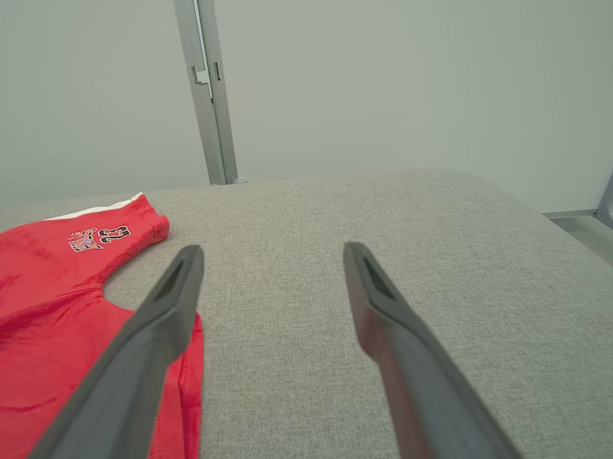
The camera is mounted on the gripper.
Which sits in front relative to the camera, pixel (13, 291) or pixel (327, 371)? pixel (327, 371)
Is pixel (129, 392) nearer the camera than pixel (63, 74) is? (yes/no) yes
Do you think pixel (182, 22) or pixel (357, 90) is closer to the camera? pixel (182, 22)
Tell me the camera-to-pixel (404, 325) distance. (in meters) approx. 0.080 metres
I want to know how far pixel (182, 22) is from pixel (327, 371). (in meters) approx. 0.673 metres
